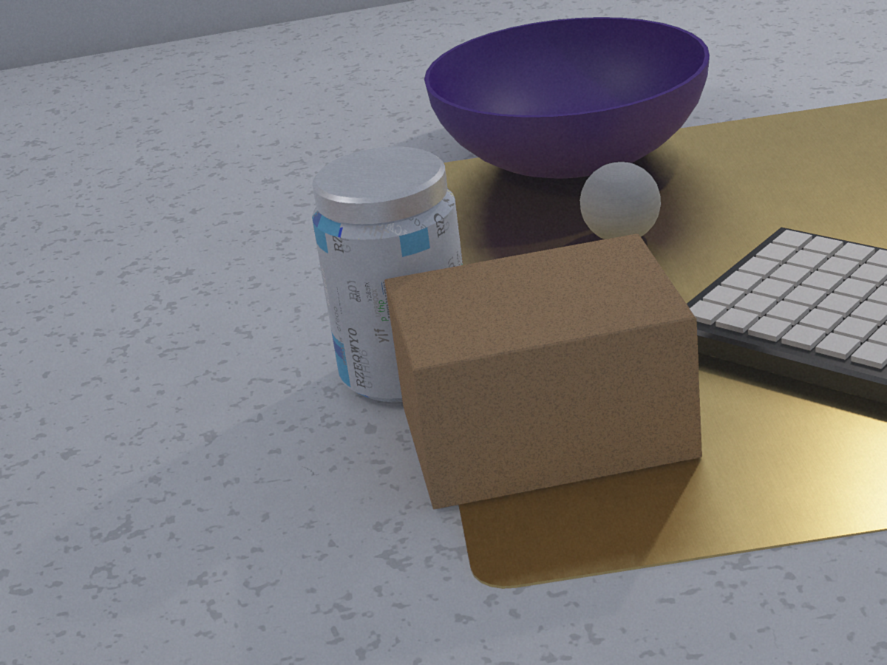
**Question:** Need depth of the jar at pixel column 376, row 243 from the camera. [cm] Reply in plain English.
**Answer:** As far as I can tell, the jar at pixel column 376, row 243 is 76.0 cm from the camera.

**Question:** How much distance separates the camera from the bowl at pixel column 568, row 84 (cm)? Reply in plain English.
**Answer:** Measured from the camera, the bowl at pixel column 568, row 84 is 112.5 cm away.

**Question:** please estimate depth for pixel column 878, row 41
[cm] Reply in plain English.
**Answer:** In camera coordinates, pixel column 878, row 41 has a depth of 120.0 cm.

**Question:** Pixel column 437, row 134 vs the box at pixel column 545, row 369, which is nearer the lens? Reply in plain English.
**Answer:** Looking at pixel column 437, row 134 and the box at pixel column 545, row 369, what sits nearer the lens is the box at pixel column 545, row 369.

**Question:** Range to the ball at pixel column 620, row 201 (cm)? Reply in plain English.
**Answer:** Seen from the camera, the ball at pixel column 620, row 201 lies at a depth of 91.3 cm.

